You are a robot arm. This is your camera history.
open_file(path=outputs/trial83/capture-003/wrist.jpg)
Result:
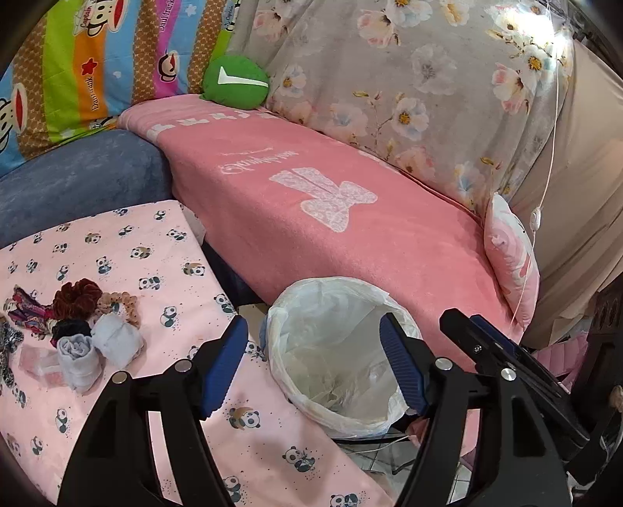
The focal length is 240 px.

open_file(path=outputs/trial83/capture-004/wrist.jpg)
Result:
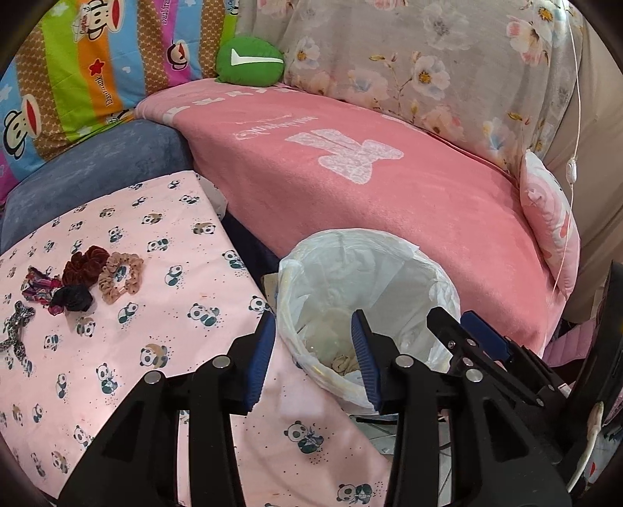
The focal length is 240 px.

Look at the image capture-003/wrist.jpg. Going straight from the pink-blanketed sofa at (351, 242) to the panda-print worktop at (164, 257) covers 33.9 centimeters.
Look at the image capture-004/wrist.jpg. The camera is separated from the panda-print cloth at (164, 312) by 23.4 centimeters.
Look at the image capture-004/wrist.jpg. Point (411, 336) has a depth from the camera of 35.8 centimeters.
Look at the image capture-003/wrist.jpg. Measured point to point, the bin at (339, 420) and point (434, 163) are 95.2 centimeters apart.
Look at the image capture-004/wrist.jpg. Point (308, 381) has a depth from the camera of 21.6 centimeters.
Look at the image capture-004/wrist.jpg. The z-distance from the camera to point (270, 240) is 56.1 centimeters.
